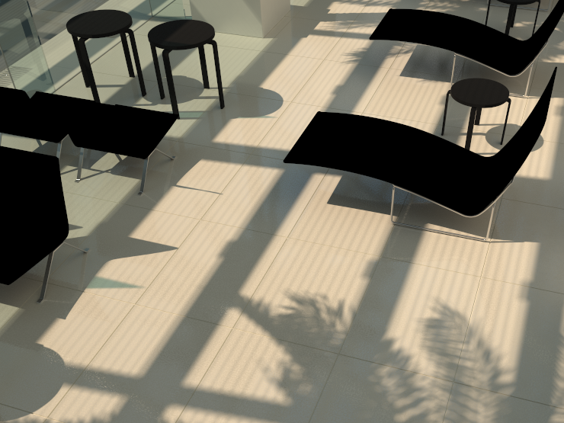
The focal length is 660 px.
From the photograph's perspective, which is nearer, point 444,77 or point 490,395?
point 490,395

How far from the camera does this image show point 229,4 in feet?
29.6

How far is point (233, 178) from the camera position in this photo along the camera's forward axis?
6477mm

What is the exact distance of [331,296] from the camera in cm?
508

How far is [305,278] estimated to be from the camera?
527cm

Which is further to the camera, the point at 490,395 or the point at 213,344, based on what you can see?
the point at 213,344

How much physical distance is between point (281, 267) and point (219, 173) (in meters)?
1.54

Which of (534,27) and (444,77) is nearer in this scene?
(444,77)

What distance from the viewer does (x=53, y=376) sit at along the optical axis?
4.57 m

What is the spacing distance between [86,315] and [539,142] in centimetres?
466

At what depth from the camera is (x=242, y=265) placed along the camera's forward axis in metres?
5.44

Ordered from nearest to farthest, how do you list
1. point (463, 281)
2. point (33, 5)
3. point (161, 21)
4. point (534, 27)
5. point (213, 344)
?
point (213, 344)
point (463, 281)
point (33, 5)
point (534, 27)
point (161, 21)

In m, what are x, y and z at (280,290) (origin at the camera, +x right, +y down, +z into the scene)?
(-0.02, 0.61, 5.18)

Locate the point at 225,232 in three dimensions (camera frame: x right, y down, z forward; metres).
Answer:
(-0.48, 0.19, 5.80)

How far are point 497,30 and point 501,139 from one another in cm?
277

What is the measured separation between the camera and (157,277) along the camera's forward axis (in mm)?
5375

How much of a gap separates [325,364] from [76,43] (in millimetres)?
5089

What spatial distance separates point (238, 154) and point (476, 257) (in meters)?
2.65

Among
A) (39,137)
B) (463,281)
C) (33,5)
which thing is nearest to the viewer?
(463,281)

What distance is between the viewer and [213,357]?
4.64 m

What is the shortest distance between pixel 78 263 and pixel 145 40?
4436 millimetres

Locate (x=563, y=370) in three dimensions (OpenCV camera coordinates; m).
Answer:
(1.93, 1.08, 4.36)

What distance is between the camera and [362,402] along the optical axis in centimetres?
423
